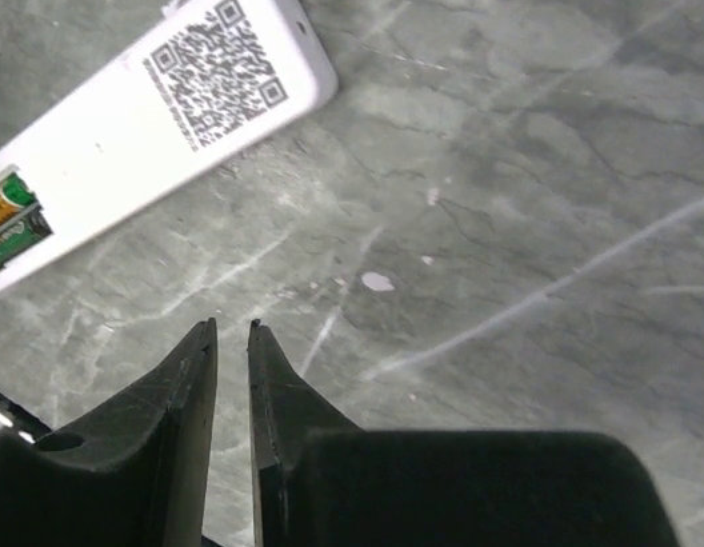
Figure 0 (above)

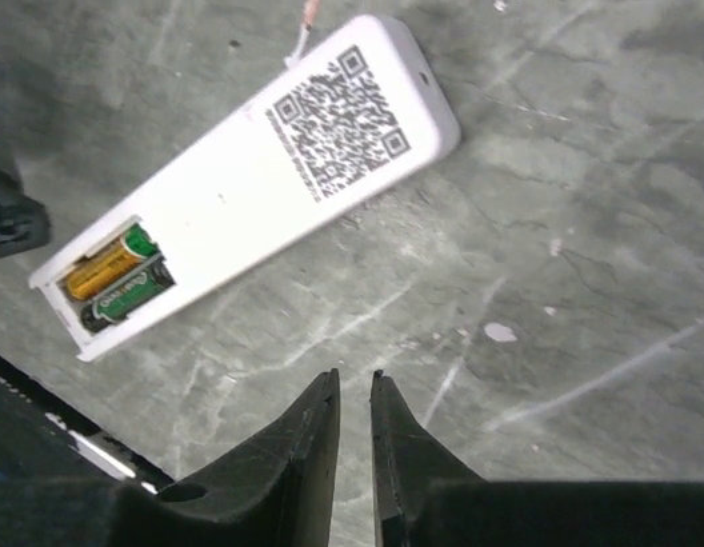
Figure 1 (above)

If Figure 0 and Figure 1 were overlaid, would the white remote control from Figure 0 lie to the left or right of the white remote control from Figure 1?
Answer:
Left.
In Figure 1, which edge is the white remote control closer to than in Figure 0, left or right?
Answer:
Right.
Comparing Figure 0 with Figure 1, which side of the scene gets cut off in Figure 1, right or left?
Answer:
Right.
